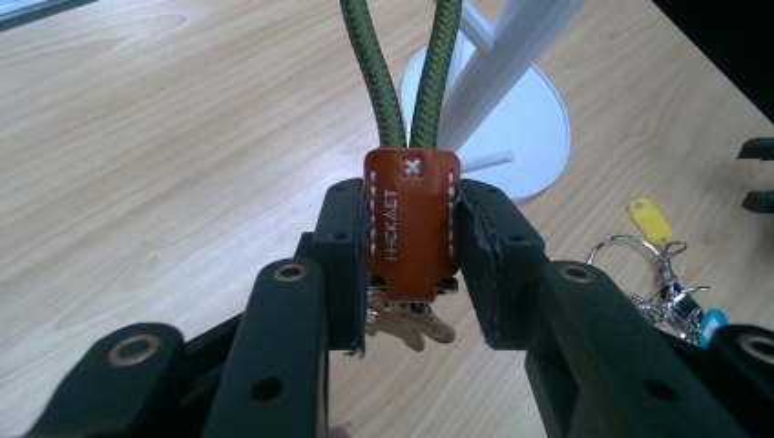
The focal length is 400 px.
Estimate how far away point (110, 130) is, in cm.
27.6
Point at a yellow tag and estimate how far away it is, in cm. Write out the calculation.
Location: (654, 227)
Edge pixels: (636, 201), (664, 241)
Span in pixels = sqrt((664 - 636)^2 + (241 - 201)^2) = 49 px
Actual span ≈ 4.5 cm
Depth = focal length * actual span / span in pixels = 400 * 4.5 / 49 = 36.7 cm
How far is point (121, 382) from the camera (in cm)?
5.3
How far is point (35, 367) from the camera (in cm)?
22.4
